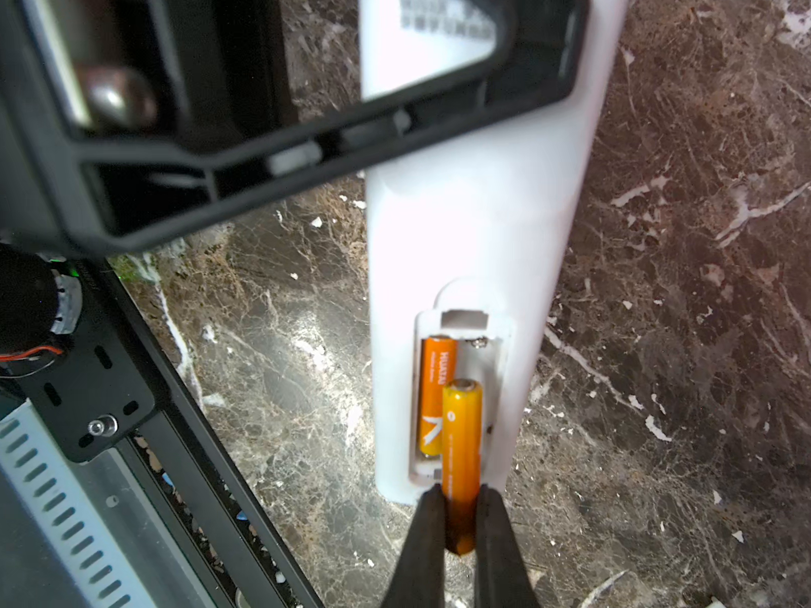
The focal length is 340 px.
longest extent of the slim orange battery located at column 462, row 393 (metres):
0.042
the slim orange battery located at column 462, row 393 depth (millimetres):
83
